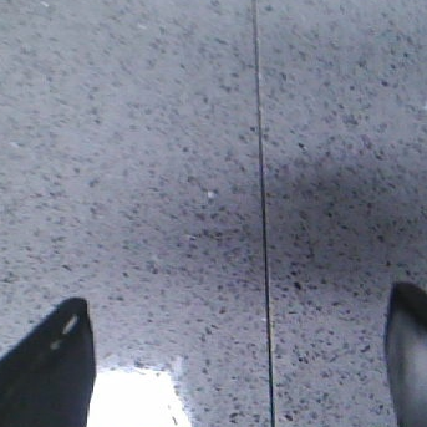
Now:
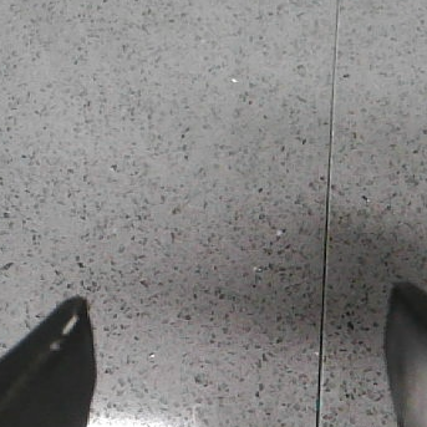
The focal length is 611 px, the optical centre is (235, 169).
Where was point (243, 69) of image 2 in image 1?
[151, 12]
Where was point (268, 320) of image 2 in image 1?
[208, 291]
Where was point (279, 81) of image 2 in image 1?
[193, 23]
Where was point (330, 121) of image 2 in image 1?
[255, 63]
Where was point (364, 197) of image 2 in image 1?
[300, 144]
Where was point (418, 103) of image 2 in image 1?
[351, 33]
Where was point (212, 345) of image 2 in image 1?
[148, 326]
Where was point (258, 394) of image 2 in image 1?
[204, 371]
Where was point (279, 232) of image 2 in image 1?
[210, 193]
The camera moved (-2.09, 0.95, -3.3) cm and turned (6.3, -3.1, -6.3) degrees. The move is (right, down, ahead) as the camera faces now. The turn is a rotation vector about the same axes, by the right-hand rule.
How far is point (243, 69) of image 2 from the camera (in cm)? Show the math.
Match in image 1: (151, 12)
Lens distortion: small
Without the rotation = (151, 12) rotated by (-6.3, 3.1, 6.3) degrees = (200, 76)
Shift in x = 200 − 243 = -43 px
Pixels from centre = 200 − 235 = -35 px
Depth = (focal length × move right − pixels from centre × move ahead) ÷ shift = (611 × (-2.09) − (-35) × (-3.3)) ÷ (-43) = (-1276.99 − 115.5) ÷ (-43) = -1392.49 ÷ (-43) = 32.4 cm
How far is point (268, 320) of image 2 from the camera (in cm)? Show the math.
Match in image 1: (208, 291)
Lens distortion: small
Without the rotation = (208, 291) rotated by (-6.3, 3.1, 6.3) degrees = (223, 360)
Shift in x = 223 − 268 = -45 px
Pixels from centre = 223 − 235 = -12 px
Depth = (focal length × move right − pixels from centre × move ahead) ÷ shift = (611 × (-2.09) − (-12) × (-3.3)) ÷ (-45) = (-1276.99 − 39.6) ÷ (-45) = -1316.59 ÷ (-45) = 29.3 cm
